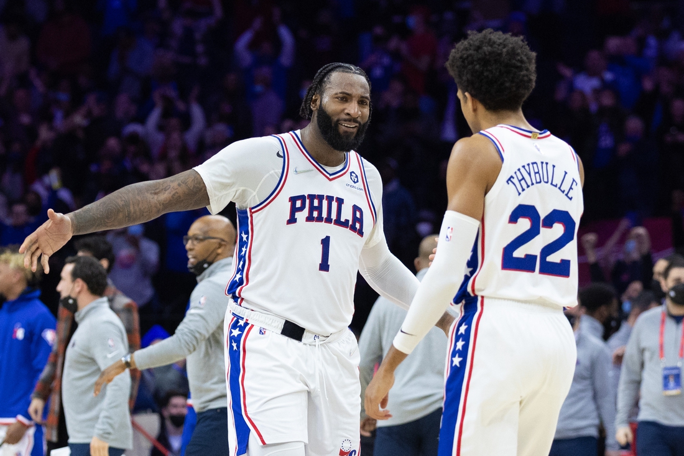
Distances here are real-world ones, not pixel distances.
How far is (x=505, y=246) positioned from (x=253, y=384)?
4.95 ft

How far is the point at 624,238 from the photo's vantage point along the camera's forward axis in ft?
74.1

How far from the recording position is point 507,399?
625cm

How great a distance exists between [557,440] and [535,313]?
783cm

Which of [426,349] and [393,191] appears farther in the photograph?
[393,191]

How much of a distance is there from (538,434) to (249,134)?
20.8m

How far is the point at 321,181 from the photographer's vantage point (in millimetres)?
7918

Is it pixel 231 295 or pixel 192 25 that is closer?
pixel 231 295

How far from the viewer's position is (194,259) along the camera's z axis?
1198 centimetres

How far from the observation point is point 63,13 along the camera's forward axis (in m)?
30.3

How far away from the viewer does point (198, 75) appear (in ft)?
95.5

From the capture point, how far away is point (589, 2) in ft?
98.5

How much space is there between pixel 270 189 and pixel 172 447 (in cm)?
1029

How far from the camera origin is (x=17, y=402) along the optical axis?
14531 mm

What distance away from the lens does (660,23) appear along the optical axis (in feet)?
93.7

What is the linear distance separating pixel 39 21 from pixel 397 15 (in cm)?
667

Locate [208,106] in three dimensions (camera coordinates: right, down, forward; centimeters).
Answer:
(-228, -207, 2844)

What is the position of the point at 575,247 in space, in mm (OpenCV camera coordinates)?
(953, 81, 6789)

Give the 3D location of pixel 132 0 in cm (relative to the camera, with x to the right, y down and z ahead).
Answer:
(-395, -428, 3136)

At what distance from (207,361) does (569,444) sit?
4051mm

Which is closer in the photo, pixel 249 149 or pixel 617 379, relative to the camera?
pixel 249 149

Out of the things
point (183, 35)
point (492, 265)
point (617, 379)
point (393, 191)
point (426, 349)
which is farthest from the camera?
point (183, 35)

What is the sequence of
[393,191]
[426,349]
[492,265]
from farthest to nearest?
[393,191] > [426,349] > [492,265]
